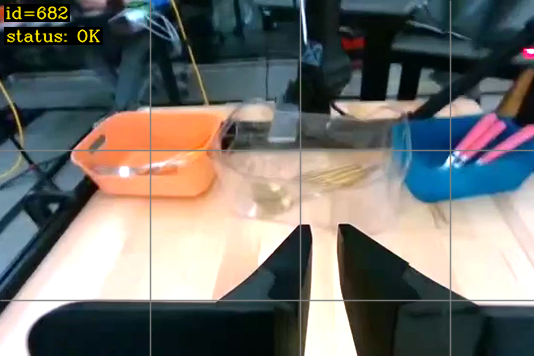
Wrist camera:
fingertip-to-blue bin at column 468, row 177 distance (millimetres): 397
